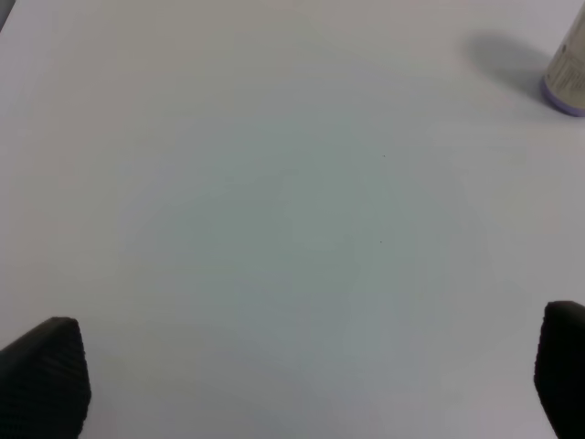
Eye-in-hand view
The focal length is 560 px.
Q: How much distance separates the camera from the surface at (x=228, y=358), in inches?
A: 14.1 in.
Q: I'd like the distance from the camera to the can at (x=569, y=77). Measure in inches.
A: 18.9 in.
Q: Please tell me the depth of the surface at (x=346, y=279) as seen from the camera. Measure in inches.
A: 15.5 in.
